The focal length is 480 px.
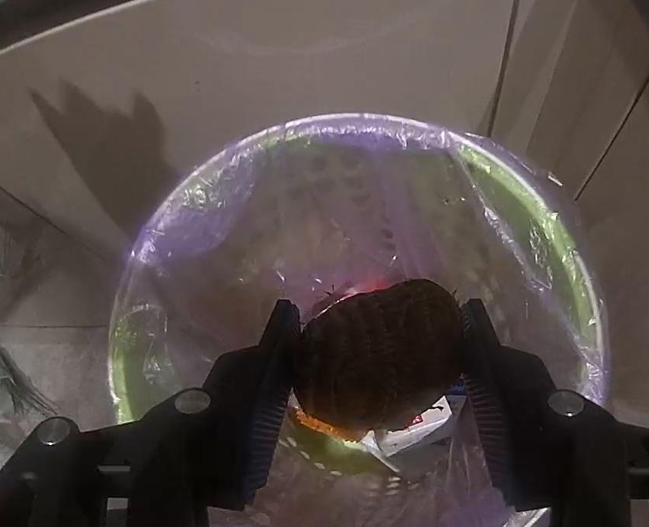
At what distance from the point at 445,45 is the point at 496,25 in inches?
1.31

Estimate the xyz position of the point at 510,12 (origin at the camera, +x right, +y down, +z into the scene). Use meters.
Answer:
(0.104, -0.140, 0.226)

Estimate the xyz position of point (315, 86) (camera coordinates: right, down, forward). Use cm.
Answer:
(-0.7, -10.9, 28.0)

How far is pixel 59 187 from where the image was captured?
370mm

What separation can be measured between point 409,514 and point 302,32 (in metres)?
0.29

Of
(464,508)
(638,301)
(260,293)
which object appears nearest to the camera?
(638,301)

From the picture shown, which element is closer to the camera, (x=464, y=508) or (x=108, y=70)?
(x=464, y=508)

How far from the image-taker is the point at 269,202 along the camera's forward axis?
0.30 meters

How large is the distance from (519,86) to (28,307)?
1147 mm

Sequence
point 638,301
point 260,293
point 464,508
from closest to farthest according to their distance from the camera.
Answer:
point 638,301 < point 464,508 < point 260,293

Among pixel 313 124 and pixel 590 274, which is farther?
pixel 313 124

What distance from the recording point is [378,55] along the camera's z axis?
25.8 centimetres

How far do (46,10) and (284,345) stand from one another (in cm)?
22.7

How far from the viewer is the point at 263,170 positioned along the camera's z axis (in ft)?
0.94

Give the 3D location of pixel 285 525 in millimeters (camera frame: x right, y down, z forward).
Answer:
(-26, 152, 244)

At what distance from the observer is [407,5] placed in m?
0.22

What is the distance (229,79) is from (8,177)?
0.24m

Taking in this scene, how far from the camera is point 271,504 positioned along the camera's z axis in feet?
0.87

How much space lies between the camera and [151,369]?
0.26 meters

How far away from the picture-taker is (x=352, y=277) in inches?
15.96

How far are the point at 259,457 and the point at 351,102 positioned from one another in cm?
25.9

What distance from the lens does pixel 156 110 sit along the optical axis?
28.7 centimetres

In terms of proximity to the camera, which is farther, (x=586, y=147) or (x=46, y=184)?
(x=46, y=184)
